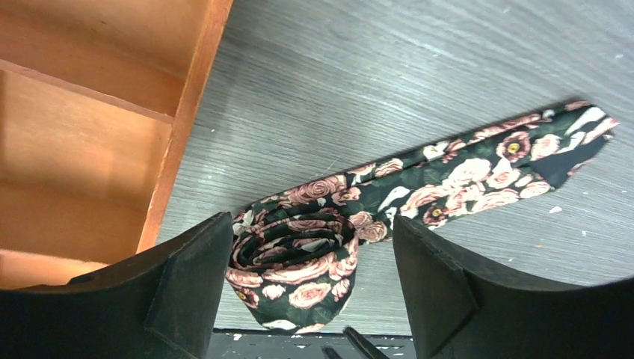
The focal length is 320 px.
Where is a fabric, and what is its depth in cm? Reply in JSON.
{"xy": [507, 162], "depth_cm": 21.9}
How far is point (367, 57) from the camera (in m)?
0.169
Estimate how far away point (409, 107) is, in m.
0.191
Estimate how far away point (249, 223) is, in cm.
20.2
